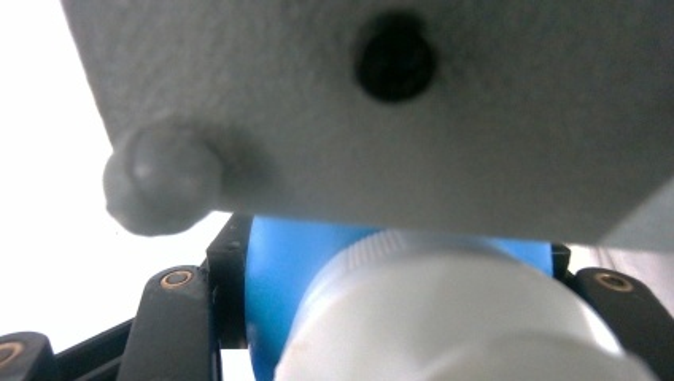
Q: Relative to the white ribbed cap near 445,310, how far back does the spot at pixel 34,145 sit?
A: My estimate is 23 cm.
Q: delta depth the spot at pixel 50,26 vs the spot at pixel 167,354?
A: 20 cm behind.
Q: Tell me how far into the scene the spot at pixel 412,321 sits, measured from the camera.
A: About 5 cm.
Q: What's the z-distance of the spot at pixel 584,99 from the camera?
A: It's roughly 5 cm from the lens.
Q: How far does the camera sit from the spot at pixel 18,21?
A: Its depth is about 27 cm.
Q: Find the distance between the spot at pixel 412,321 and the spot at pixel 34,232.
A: ~36 cm
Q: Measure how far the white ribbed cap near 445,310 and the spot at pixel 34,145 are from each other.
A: Around 35 cm, point to point.
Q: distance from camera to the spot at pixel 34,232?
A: It's 29 cm away.
